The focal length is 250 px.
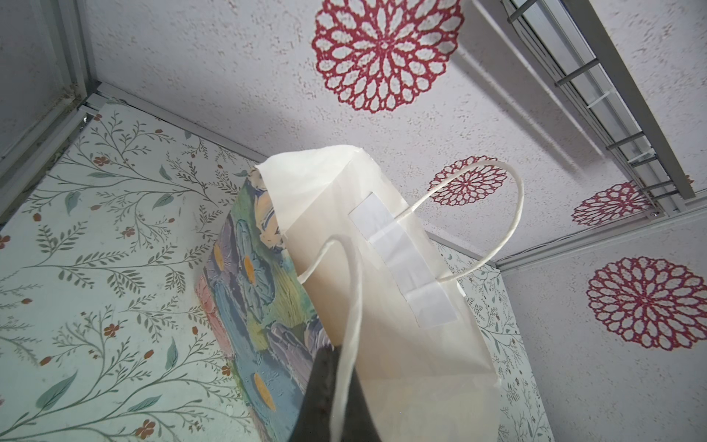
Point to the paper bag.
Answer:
[382,306]

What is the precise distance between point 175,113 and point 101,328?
1.144ft

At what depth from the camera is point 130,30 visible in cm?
35.3

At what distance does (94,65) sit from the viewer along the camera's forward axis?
0.39m

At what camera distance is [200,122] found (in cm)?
47.2

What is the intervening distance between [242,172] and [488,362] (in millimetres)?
439

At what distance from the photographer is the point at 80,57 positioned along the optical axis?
363 millimetres

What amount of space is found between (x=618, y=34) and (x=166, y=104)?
0.70 metres

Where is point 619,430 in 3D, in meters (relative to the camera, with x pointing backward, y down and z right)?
(-0.596, 0.476, 0.694)

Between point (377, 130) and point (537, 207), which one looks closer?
point (377, 130)

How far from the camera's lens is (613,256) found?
0.69 m

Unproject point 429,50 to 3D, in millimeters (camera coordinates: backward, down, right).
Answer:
(-366, -235, 144)

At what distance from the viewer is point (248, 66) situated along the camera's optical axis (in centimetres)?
39.0

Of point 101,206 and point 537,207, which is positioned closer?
point 101,206

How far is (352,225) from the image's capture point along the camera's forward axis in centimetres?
25.2

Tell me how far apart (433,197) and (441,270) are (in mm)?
450

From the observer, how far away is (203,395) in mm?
300
